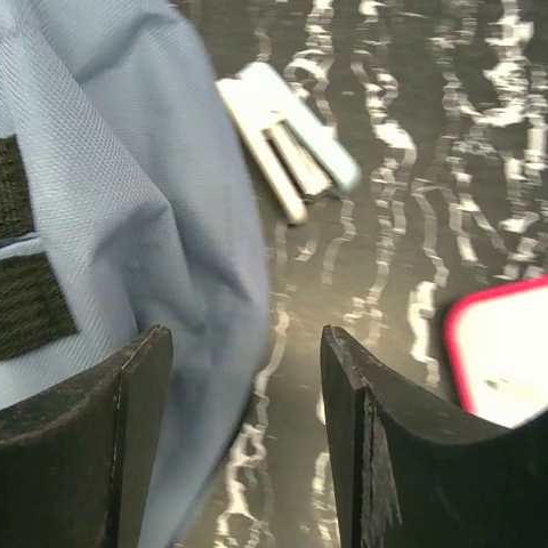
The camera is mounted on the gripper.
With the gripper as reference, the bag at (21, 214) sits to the left.
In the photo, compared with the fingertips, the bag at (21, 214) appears higher.
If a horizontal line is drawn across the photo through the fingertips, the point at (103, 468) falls below it.
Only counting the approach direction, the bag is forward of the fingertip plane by 71 mm.
